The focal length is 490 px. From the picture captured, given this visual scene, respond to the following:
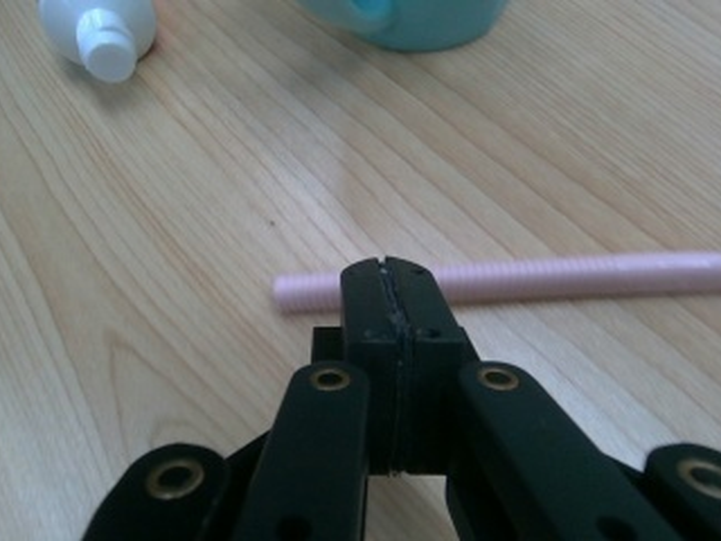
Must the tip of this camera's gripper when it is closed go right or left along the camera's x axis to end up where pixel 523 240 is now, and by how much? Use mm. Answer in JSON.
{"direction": "right", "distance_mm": 42}

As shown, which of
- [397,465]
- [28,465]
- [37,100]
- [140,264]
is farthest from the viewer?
[37,100]

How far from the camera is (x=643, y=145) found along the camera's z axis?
14.9 centimetres

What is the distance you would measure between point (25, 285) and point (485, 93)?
0.159 metres

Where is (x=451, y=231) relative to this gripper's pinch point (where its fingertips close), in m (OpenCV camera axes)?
(0.022, -0.018, 0.030)

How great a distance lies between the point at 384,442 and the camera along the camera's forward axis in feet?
0.250

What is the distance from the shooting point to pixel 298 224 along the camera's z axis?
14.8cm

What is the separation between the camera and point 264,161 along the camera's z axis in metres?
0.159

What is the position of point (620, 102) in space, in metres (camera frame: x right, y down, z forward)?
(0.081, -0.053, 0.156)

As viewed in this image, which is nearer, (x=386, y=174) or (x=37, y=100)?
(x=386, y=174)

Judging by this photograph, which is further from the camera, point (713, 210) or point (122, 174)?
point (122, 174)

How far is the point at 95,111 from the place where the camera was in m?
0.176

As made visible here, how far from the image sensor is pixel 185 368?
133mm

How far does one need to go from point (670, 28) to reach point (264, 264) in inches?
6.11

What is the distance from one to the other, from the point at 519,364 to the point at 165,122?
140 mm

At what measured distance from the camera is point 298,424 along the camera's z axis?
2.39 inches

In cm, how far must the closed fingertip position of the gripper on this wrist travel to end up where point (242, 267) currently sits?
5.1

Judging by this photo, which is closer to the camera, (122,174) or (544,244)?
(544,244)

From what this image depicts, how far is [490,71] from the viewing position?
166 mm

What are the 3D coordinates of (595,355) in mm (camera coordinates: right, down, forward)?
(59, 21, 125)

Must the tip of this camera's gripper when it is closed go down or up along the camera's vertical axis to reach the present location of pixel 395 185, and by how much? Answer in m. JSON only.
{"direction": "up", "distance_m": 0.032}

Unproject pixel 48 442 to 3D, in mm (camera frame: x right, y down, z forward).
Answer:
(-84, 46, 127)

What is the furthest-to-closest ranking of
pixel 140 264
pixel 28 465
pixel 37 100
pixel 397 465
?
pixel 37 100, pixel 140 264, pixel 28 465, pixel 397 465

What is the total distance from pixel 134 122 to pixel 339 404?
15.1 cm

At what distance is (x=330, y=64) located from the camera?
17.4 cm

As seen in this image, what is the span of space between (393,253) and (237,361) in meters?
0.053

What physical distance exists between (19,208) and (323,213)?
10.6 centimetres
